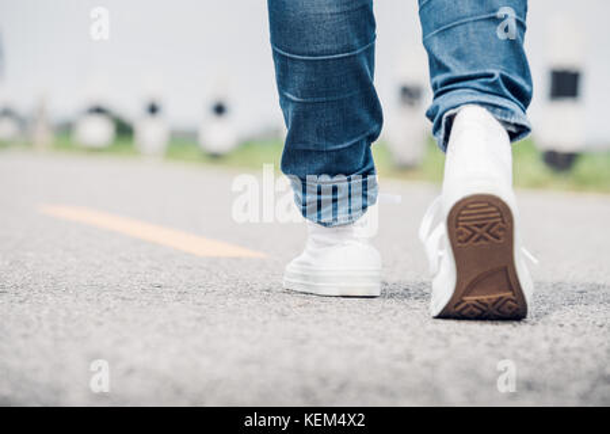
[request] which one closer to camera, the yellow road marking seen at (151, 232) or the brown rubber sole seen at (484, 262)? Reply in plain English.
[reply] Depth-wise, of the yellow road marking seen at (151, 232) and the brown rubber sole seen at (484, 262), the nearer is the brown rubber sole.
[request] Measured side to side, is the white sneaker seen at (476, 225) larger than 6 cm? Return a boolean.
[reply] true
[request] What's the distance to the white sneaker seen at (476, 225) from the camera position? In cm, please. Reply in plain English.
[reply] Along the camera's viewing axis, the white sneaker seen at (476, 225) is 165.1 cm out.
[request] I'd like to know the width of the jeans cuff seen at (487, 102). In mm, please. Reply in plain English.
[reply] The true width of the jeans cuff seen at (487, 102) is 116 mm.
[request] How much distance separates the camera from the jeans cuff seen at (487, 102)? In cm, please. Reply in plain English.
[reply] The depth of the jeans cuff seen at (487, 102) is 172.2 cm.
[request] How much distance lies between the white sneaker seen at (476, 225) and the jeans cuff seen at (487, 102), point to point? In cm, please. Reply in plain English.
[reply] The segment joining the white sneaker seen at (476, 225) and the jeans cuff seen at (487, 102) has a length of 16.9 cm.
